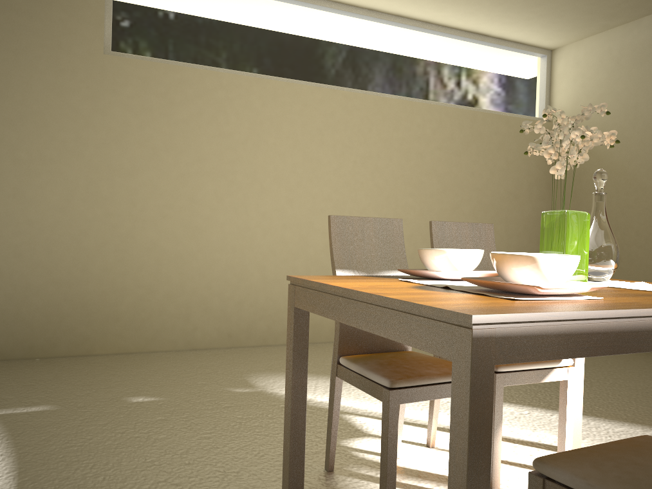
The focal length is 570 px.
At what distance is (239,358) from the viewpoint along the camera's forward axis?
14.0 feet

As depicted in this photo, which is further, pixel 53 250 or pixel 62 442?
pixel 53 250

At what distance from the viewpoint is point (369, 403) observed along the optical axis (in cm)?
321

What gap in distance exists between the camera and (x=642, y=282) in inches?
82.9

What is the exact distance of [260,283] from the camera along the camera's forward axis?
15.4 ft

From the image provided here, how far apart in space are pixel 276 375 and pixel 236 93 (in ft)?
7.41

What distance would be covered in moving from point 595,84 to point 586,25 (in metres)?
0.58

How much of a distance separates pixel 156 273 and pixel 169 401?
1.46 m

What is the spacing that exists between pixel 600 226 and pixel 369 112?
3219mm

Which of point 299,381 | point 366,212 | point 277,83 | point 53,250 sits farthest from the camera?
point 366,212

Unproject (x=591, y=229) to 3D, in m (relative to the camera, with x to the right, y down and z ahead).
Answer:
(1.00, -0.06, 2.15)

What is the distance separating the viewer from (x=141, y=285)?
431cm

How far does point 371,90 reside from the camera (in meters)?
5.22

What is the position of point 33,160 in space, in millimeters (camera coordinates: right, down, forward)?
(-2039, -586, 3987)

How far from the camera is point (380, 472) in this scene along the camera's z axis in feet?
6.17

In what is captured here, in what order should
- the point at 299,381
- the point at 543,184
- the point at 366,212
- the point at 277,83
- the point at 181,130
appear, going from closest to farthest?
the point at 299,381, the point at 181,130, the point at 277,83, the point at 366,212, the point at 543,184

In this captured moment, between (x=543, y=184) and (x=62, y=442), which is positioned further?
(x=543, y=184)

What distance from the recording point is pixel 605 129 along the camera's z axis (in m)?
5.48

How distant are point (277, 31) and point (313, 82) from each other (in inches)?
20.5

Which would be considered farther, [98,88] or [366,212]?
[366,212]

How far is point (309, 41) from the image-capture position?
16.2ft

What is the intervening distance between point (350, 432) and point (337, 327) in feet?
2.54

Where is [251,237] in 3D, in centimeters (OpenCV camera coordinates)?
(-61, -6, 466)
